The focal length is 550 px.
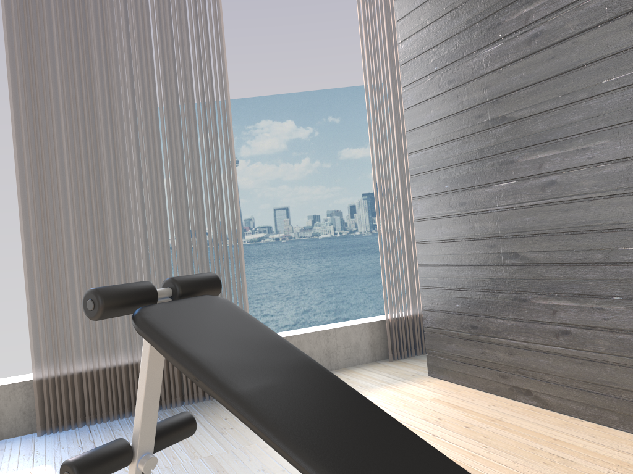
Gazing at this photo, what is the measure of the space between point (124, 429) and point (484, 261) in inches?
74.9

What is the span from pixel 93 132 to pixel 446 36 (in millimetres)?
1860

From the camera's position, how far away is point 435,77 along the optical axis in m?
2.85

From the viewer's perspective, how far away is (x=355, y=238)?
3226cm

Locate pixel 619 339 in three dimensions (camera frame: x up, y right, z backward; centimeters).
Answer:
(-38, 113, -204)

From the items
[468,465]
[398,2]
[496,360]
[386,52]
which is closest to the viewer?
[468,465]

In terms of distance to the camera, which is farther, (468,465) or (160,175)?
(160,175)

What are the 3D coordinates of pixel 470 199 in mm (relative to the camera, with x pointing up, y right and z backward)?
(187, 757, -2690)

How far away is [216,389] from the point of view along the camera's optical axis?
1194 mm

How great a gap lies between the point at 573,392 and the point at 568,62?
1.32 m

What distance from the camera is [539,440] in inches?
80.3

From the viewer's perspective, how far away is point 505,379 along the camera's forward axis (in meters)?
2.58

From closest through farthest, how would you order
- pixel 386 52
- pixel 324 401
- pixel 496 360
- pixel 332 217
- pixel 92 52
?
1. pixel 324 401
2. pixel 496 360
3. pixel 92 52
4. pixel 386 52
5. pixel 332 217

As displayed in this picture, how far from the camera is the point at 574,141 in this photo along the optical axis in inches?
84.6

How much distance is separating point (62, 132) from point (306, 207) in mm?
29741

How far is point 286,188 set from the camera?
32.5 m

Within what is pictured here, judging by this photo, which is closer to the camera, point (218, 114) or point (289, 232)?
point (218, 114)

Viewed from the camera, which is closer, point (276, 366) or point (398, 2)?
point (276, 366)

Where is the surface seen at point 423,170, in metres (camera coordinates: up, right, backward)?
(0.36, 0.59, -3.00)

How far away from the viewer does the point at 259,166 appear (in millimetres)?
32616

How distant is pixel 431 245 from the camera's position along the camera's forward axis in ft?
9.79

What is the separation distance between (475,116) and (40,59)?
7.11 feet

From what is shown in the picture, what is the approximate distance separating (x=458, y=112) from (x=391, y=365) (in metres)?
1.61
